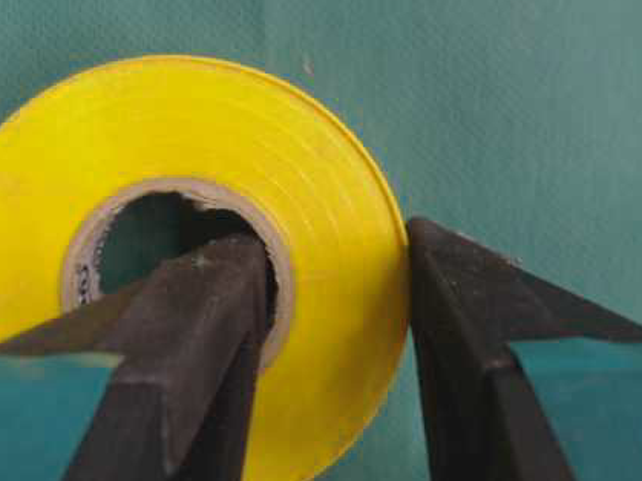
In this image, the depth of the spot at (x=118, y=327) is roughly 11.1 centimeters.
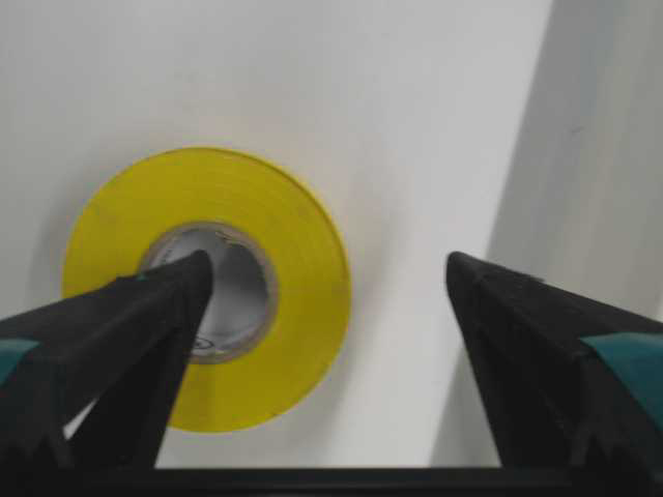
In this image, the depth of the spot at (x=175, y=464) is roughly 19.7 centimeters.
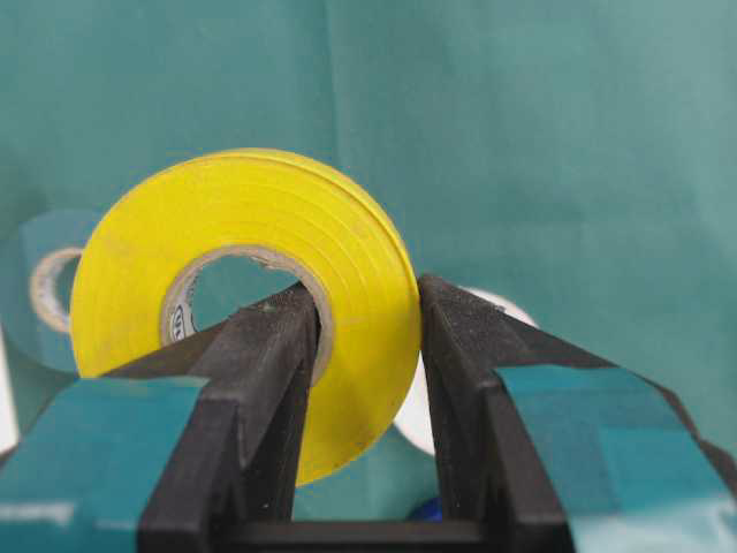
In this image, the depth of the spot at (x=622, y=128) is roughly 34.1 centimeters.
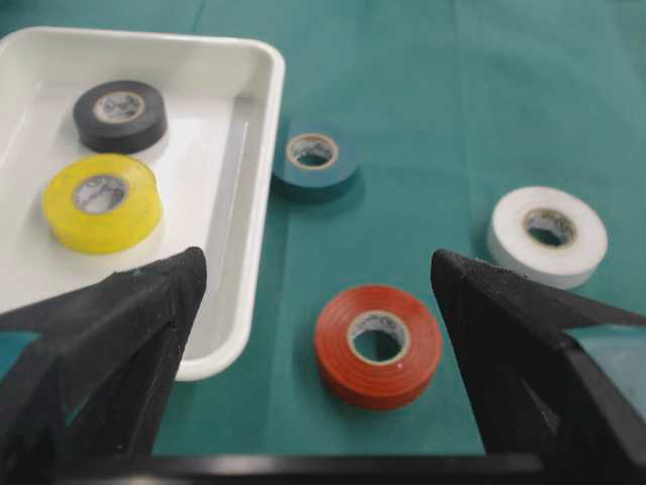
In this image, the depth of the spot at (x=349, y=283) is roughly 42.0 centimeters.
